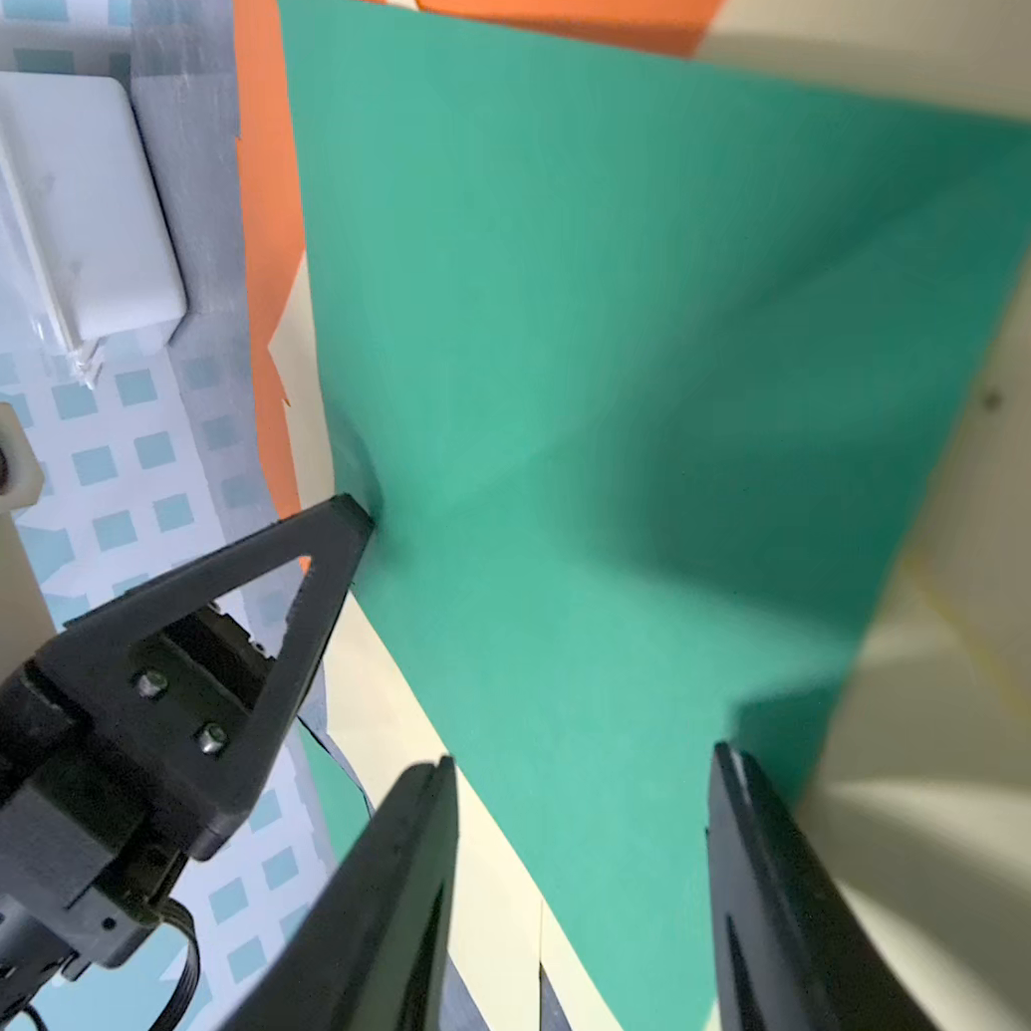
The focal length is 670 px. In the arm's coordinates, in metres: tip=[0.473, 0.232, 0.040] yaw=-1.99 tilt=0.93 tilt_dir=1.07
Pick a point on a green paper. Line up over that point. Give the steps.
Green paper: pixel (661, 278)
Going straight down, the gripper lands at: (695, 736)
Error right in the image ≈ -0.008 m
Error up in the image ≈ 0.068 m
Image right, in the arm's axes = (cos(yaw), sin(yaw)) = (cos(-1.99), sin(-1.99)) = (-0.407, -0.913)
Image up, in the arm's axes = (-sin(yaw), cos(yaw)) = (0.913, -0.407)
Move = error right × image right + error up × image up = -0.008 × (-0.407, -0.913) + 0.068 × (0.913, -0.407) = (0.065, -0.020) m
Goal = tip + move = (0.473, 0.232) + (0.065, -0.020) = (0.538, 0.212) m
Distance to move = √(0.065² + (-0.020)²) = 0.068 m
Lined up before moving (within 0.02 m)? 0.068 ≥ 0.02, so no
